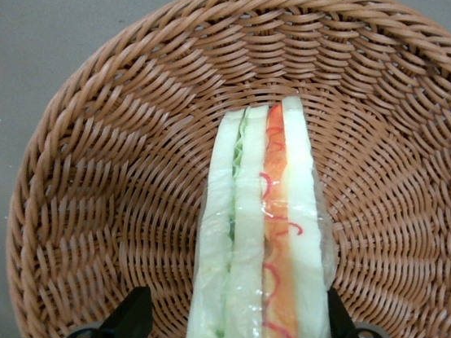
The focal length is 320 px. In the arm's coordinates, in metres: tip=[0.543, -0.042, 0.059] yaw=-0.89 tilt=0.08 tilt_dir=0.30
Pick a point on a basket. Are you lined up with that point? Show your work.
Basket: pixel (413, 120)
Where the gripper would land: (237, 295)
Error right in the picture ≈ 0.108 m
Error up in the picture ≈ 0.094 m
Picture right, in the arm's axes = (cos(yaw), sin(yaw)) = (cos(-0.89), sin(-0.89)) = (0.629, -0.777)
Picture up, in the arm's axes = (-sin(yaw), cos(yaw)) = (0.777, 0.629)
Move = error right * picture right + error up * picture up = 0.108 * (0.629, -0.777) + 0.094 * (0.777, 0.629) = (0.141, -0.025) m
New position = tip + move = (0.543, -0.042) + (0.141, -0.025) = (0.684, -0.067) m
Distance to move = sqrt(0.141^2 + (-0.025)^2) = 0.143 m
Lined up (within 0.02 m)? 0.143 >= 0.02, so no
